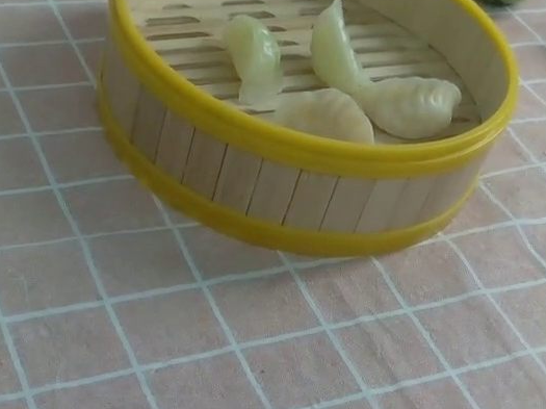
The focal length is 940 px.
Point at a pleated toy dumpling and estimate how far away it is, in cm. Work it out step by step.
Location: (322, 113)
Opposite edges: (279, 104), (370, 120)
Size in the image = √((370 - 279)² + (120 - 104)²) = 92 px
Real size ≈ 5.0 cm
Distance from the camera = focal length · real size / size in the image = 940 · 5.0 / 92 = 51.1 cm
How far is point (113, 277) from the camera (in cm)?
44.9
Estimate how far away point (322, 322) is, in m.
0.460
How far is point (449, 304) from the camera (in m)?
0.492
